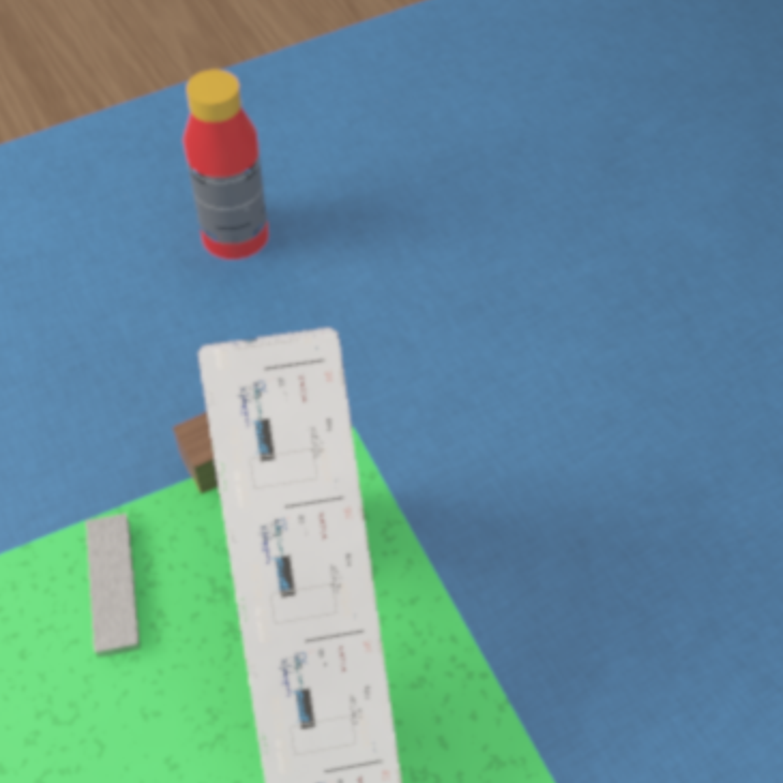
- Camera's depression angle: 55°
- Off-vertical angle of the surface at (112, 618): 90°
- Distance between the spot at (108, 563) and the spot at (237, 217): 23.2 centimeters
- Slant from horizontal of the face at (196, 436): 1°
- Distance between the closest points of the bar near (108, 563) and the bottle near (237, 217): 19.7 centimeters
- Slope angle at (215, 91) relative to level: 1°
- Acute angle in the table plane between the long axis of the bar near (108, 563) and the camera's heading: 13°
